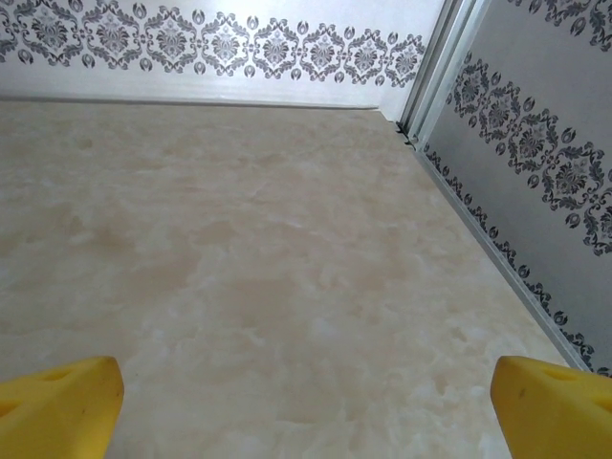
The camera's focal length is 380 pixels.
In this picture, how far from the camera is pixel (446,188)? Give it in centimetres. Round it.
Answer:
Approximately 51 cm
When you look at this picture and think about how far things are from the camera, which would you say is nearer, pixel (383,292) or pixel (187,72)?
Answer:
Pixel (383,292)
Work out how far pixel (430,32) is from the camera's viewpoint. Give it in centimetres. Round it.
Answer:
Approximately 48 cm
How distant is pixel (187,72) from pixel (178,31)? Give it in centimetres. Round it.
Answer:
Approximately 5 cm
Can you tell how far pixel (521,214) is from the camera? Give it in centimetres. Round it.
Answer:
Approximately 41 cm
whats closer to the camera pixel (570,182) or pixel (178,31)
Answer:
Pixel (570,182)
